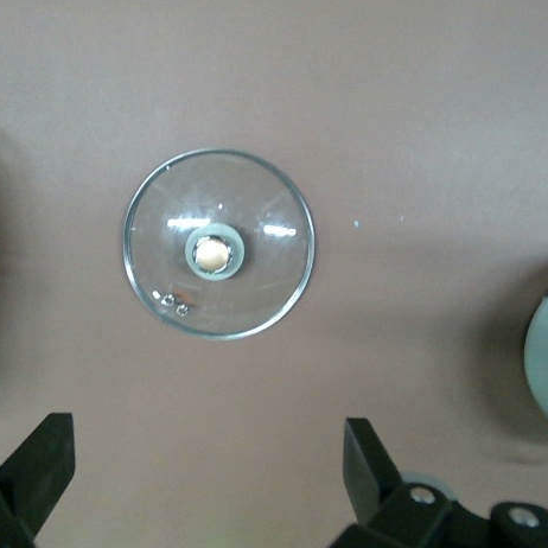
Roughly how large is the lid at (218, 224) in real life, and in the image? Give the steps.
Real size ~ 23.9 cm
Edges: (218, 150), (218, 338)
Size in the image = 338 - 150 = 188 px
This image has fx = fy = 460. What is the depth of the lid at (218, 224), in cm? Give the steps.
Distance from the camera = focal length * real size / size in the image = 460 * 23.9 / 188 = 58.5 cm
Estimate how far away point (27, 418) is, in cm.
63.5
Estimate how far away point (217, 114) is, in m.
0.55
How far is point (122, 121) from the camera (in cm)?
56.1
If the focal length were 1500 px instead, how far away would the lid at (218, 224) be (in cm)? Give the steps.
Distance from the camera = focal length * real size / size in the image = 1500 * 23.9 / 188 = 190.7 cm
